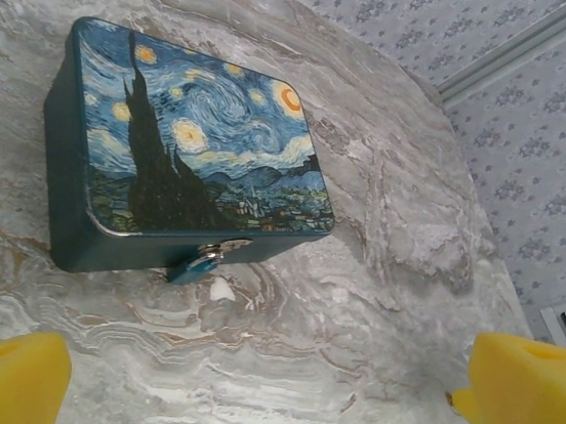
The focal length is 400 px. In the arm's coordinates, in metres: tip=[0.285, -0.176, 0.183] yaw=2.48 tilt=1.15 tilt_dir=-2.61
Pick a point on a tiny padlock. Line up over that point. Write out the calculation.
Tiny padlock: pixel (192, 266)
Where the gripper would land: (59, 407)
Error right in the picture ≈ 0.052 m
Error up in the picture ≈ 0.082 m
Picture right, in the arm's axes = (cos(yaw), sin(yaw)) = (cos(2.48), sin(2.48)) = (-0.789, 0.614)
Picture up, in the arm's axes = (-sin(yaw), cos(yaw)) = (-0.614, -0.789)
Move = error right * picture right + error up * picture up = 0.052 * (-0.789, 0.614) + 0.082 * (-0.614, -0.789) = (-0.091, -0.033) m
New position = tip + move = (0.285, -0.176) + (-0.091, -0.033) = (0.194, -0.209) m
Distance to move = sqrt((-0.091)^2 + (-0.033)^2) = 0.097 m
Lined up before moving (within 0.02 m)? 0.097 >= 0.02, so no
